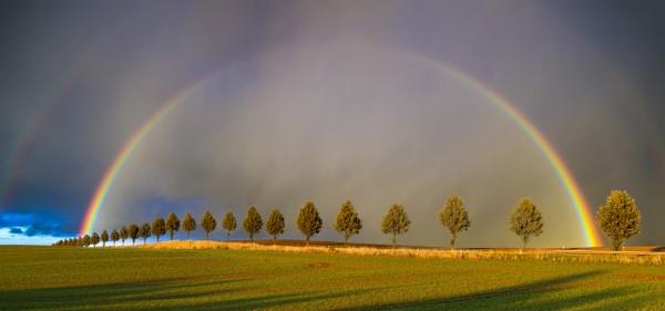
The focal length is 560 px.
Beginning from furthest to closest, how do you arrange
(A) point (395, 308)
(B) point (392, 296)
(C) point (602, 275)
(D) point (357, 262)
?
(D) point (357, 262) → (C) point (602, 275) → (B) point (392, 296) → (A) point (395, 308)

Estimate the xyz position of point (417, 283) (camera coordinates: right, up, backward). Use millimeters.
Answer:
(6858, -10399, -45312)

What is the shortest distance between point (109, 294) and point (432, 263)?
145 feet

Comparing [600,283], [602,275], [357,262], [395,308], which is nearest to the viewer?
[395,308]

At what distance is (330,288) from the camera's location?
41688 millimetres

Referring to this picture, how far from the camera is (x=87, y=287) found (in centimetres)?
4359

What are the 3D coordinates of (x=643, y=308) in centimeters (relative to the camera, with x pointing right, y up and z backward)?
(1669, -821, -3008)

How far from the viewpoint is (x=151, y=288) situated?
43156 millimetres

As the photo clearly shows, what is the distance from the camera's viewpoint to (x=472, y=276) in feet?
174

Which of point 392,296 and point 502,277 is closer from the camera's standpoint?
point 392,296

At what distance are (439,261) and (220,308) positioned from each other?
168ft

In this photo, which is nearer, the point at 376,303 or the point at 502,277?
the point at 376,303

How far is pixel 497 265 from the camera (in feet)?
231

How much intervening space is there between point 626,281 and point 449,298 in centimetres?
2135

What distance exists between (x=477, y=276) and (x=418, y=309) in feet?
82.8

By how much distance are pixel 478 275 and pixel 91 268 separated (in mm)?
41302

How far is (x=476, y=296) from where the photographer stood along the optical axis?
3678 cm

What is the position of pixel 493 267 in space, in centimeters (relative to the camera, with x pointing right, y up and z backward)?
(1905, -1323, -6619)

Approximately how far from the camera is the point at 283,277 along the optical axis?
51.9m

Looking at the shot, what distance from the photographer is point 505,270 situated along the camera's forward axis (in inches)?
2383

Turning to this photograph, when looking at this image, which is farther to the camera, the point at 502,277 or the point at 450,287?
the point at 502,277

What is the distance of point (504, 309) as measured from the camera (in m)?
30.2

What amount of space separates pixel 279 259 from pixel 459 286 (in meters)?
39.8
